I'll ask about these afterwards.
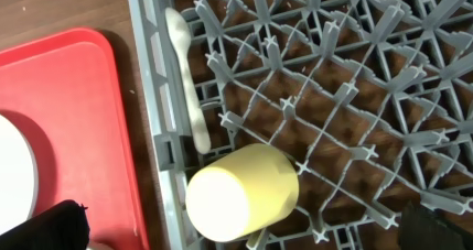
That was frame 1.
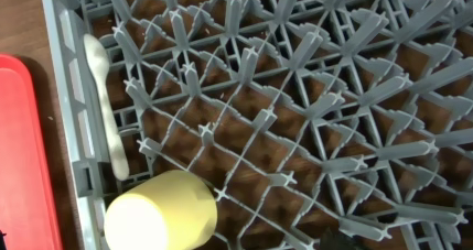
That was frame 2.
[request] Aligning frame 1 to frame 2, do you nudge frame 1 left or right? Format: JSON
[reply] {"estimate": "left"}
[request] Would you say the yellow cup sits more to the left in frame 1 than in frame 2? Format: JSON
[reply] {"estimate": "no"}
